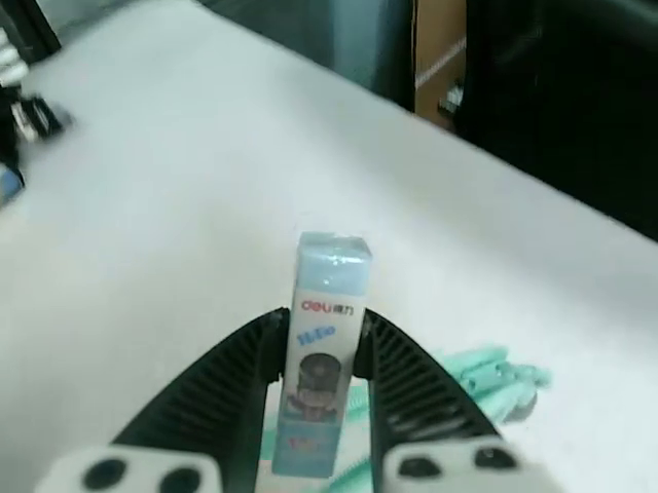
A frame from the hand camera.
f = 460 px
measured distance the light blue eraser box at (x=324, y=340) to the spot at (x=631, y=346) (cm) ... 38
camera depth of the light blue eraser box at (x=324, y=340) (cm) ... 12
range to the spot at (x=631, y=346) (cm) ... 40
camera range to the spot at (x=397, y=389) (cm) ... 10
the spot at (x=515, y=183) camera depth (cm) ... 49
